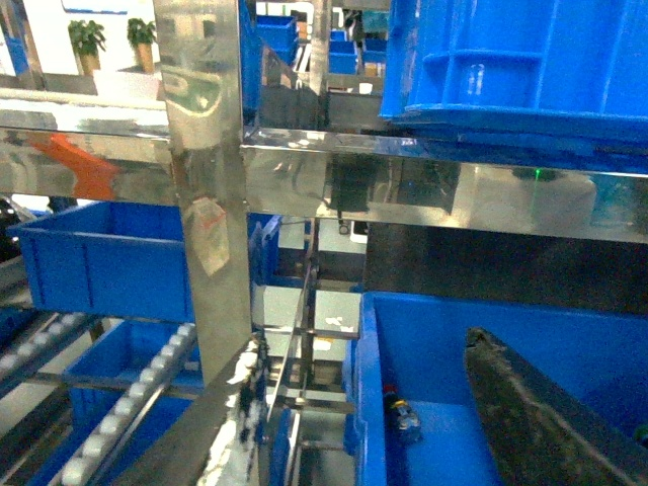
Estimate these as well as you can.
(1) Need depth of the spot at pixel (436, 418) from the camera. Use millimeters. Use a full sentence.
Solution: Along the camera's viewing axis, the spot at pixel (436, 418) is 557 millimeters out.
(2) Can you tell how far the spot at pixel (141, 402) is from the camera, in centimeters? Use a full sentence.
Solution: From where the picture was taken, the spot at pixel (141, 402) is about 58 centimeters away.
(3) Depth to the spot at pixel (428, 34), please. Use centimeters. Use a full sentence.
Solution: The distance between the lens and the spot at pixel (428, 34) is 21 centimeters.
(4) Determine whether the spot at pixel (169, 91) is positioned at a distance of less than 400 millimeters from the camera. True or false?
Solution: true
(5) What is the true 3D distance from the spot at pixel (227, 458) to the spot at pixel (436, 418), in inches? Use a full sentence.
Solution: A string stretched from the spot at pixel (227, 458) to the spot at pixel (436, 418) would measure 21 inches.
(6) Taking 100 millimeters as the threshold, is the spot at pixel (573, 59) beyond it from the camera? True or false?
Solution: true
